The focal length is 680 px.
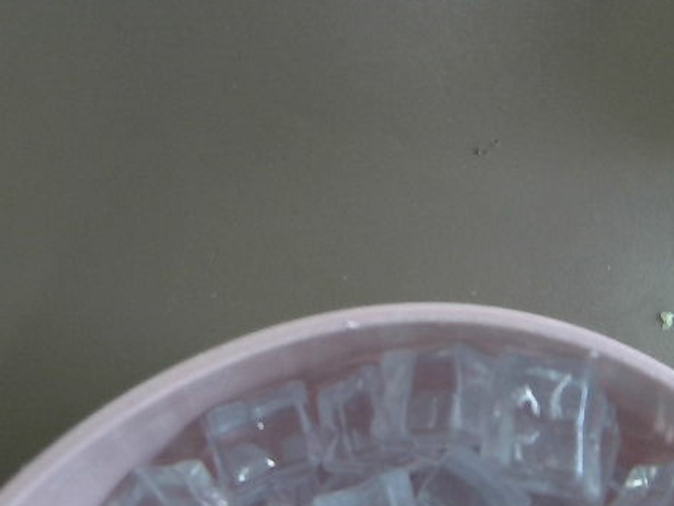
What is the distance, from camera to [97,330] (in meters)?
0.21

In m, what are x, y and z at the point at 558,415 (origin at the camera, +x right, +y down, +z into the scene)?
(0.058, 0.043, 0.179)

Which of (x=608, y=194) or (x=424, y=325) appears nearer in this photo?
(x=424, y=325)

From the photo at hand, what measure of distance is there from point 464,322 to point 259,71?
0.10 metres

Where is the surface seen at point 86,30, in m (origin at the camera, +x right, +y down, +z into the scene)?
(-0.080, -0.071, 0.219)

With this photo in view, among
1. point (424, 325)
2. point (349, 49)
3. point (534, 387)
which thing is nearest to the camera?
point (534, 387)

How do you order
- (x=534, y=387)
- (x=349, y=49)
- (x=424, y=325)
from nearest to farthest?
1. (x=534, y=387)
2. (x=424, y=325)
3. (x=349, y=49)

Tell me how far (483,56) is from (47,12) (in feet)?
0.47

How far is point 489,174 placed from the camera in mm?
227

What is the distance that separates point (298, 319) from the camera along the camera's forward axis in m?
0.22

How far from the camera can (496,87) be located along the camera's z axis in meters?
0.23

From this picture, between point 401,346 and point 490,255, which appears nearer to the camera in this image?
point 401,346

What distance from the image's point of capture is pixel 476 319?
8.37 inches

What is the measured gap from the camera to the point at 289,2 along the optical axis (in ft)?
0.74

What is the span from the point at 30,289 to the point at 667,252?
0.685ft

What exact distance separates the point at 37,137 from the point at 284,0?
3.55 inches

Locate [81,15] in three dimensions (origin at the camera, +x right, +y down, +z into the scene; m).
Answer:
(-0.082, -0.076, 0.219)

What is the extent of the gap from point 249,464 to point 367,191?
3.67 inches

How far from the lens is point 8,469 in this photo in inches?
8.28

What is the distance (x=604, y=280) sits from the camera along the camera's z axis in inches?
8.99

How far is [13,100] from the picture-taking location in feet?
0.71

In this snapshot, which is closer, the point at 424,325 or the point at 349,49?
the point at 424,325

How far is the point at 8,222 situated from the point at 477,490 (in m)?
0.16
